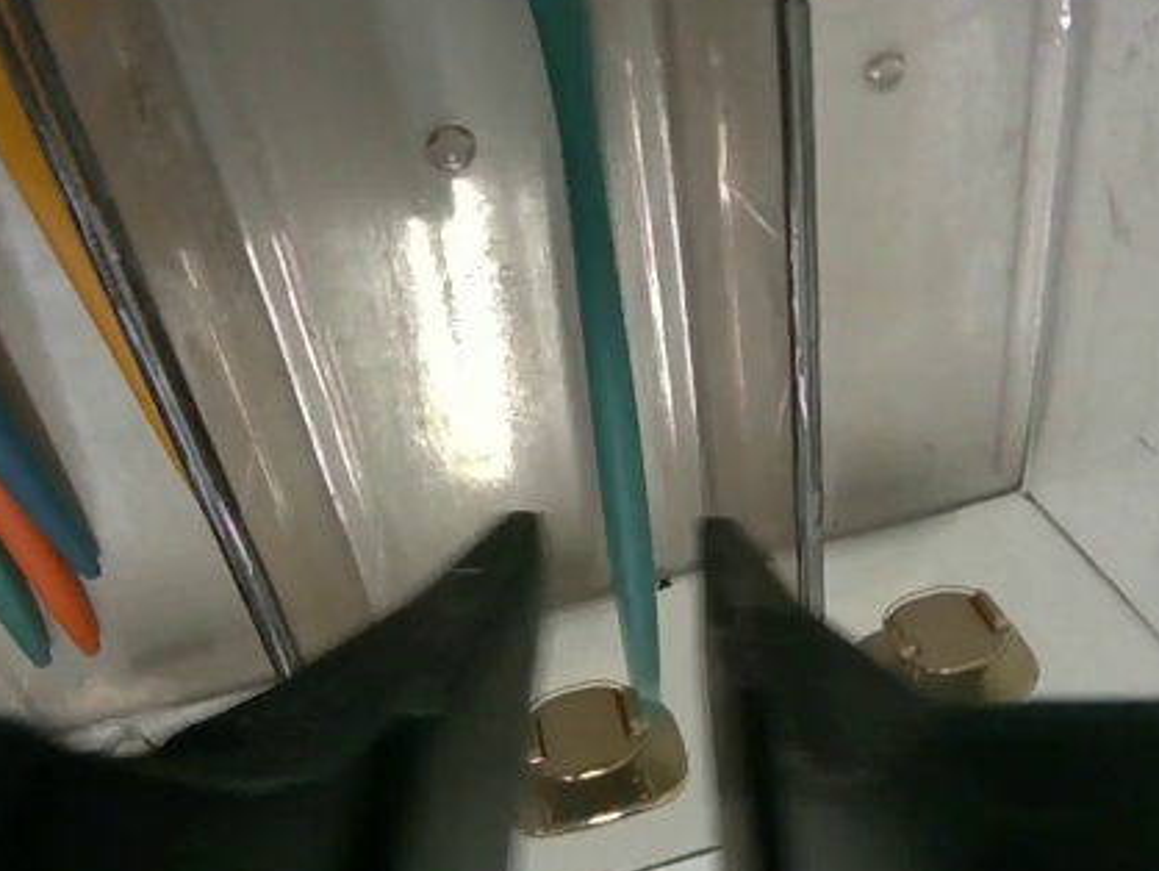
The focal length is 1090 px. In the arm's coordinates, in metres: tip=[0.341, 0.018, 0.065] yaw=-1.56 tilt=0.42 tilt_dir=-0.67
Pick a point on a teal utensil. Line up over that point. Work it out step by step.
Teal utensil: at (575, 151)
Going straight down, the gripper lands at: (534, 328)
Gap right in the image ≈ 0.007 m
Gap up in the image ≈ 0.036 m
Image right, in the arm's axes = (cos(yaw), sin(yaw)) = (cos(-1.56), sin(-1.56)) = (0.011, -1.000)
Image up, in the arm's axes = (-sin(yaw), cos(yaw)) = (1.000, 0.011)
Move = gap right × image right + gap up × image up = 0.007 × (0.011, -1.000) + 0.036 × (1.000, 0.011) = (0.036, -0.007) m
Target = tip + move = (0.341, 0.018) + (0.036, -0.007) = (0.377, 0.011) m
Length of the move = √(0.036² + (-0.007)²) = 0.037 m
Lined up before moving (within 0.02 m)? 0.037 ≥ 0.02, so no
